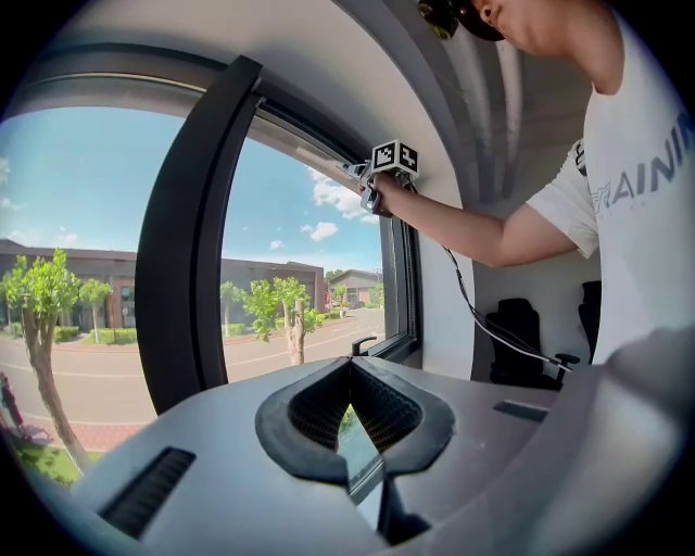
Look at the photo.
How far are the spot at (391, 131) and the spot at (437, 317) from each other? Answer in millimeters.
Somewhere around 867 mm.
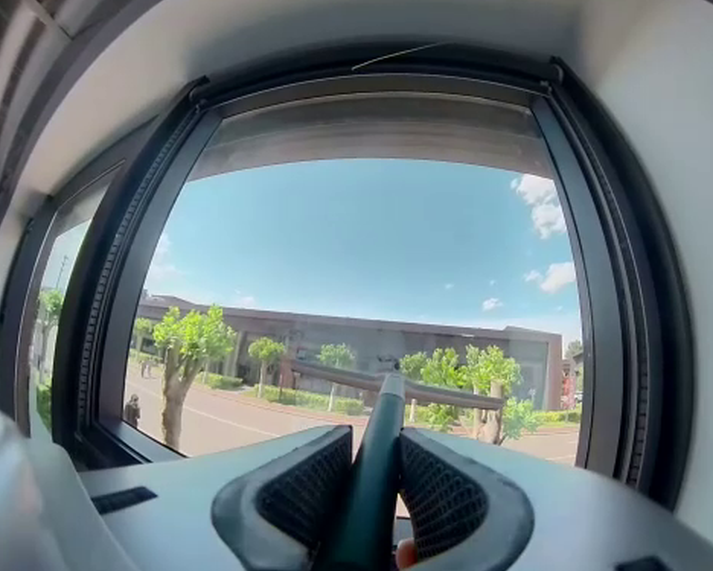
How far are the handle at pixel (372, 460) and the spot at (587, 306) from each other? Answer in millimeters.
Somewhere around 347 mm.
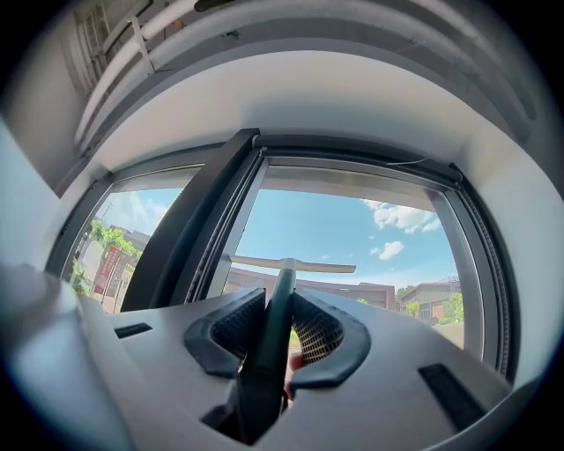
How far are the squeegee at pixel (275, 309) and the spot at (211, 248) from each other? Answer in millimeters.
Somewhere around 171 mm.
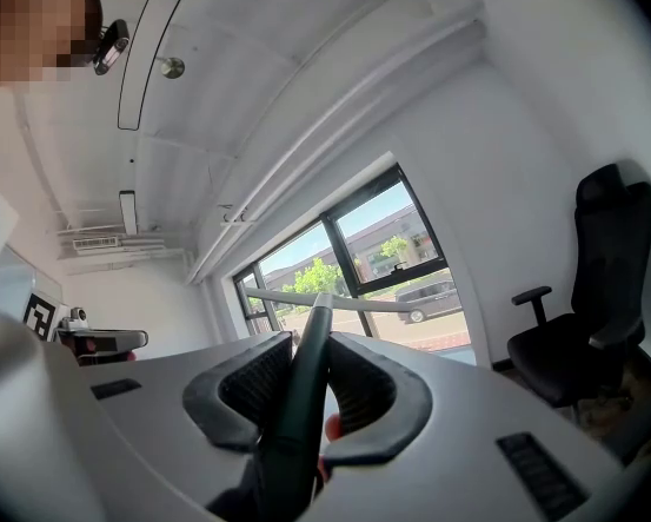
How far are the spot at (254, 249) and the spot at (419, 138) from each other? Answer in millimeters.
Somewhere around 2227 mm.
